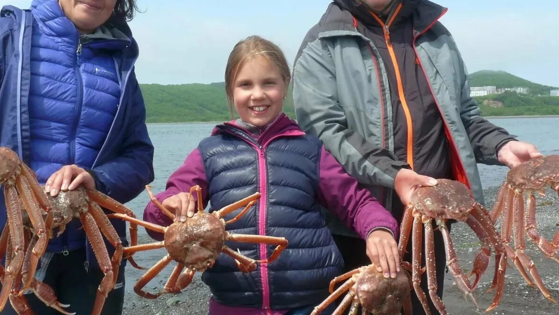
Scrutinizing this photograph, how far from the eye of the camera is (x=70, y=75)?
9.22ft

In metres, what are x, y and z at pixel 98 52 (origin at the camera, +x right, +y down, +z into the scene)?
(-1.04, -0.60, 2.99)

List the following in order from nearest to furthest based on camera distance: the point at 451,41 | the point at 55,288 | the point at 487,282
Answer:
the point at 55,288 → the point at 451,41 → the point at 487,282

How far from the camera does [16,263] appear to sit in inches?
93.4

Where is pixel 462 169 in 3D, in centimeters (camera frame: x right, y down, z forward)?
(104, 7, 313)

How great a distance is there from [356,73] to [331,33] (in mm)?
275

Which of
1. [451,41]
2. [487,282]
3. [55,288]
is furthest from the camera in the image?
[487,282]

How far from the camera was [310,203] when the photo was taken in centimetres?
298

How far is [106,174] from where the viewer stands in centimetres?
281

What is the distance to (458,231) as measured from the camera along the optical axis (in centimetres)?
1057

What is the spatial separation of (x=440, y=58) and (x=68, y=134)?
7.10 ft

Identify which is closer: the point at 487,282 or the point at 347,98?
the point at 347,98

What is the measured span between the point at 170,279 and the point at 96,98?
42.0 inches

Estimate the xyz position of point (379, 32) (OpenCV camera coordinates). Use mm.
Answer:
(598, -753, 3240)

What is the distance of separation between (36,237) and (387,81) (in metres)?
2.07

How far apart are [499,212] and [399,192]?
70 centimetres

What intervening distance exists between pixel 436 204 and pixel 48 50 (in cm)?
221

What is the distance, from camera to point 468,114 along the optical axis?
3447 mm

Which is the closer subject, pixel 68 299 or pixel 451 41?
pixel 68 299

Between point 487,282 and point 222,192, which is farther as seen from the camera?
point 487,282

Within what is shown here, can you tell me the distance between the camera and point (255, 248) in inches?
112

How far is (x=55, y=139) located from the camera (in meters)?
2.75

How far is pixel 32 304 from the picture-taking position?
2678 millimetres
